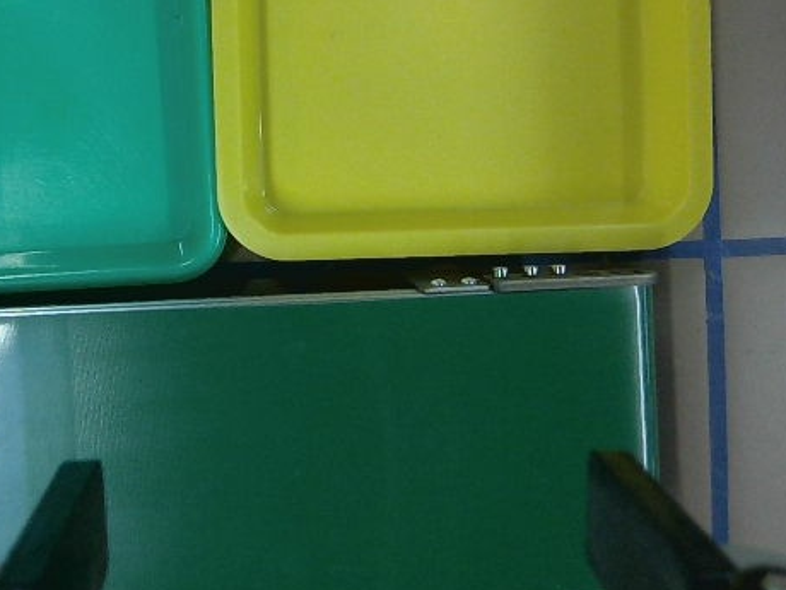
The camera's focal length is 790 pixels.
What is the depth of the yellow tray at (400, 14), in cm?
42.1
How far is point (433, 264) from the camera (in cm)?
44.8
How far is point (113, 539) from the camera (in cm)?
38.6
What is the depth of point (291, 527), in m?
0.385
